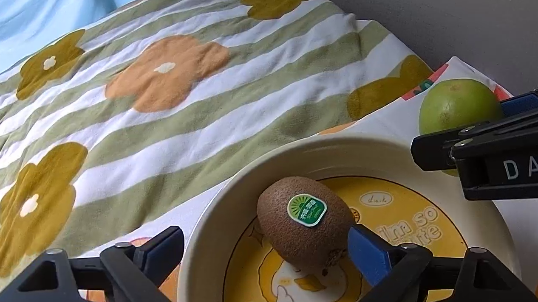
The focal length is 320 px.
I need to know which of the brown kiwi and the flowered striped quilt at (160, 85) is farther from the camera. flowered striped quilt
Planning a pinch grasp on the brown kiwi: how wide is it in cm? 5.9
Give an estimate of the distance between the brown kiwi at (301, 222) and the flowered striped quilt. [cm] 55.8
